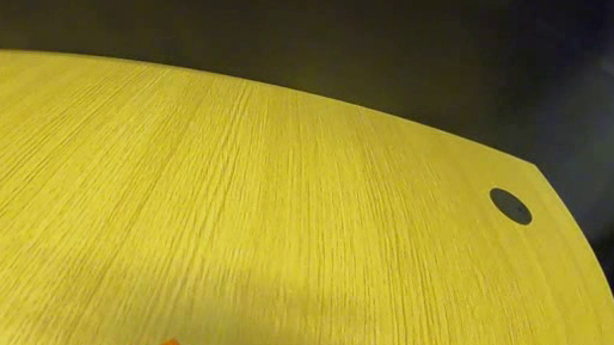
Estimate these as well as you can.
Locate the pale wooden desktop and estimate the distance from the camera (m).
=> (226,215), 0.23 m
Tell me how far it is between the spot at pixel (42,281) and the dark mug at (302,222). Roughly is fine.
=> I don't see any dark mug in this image.
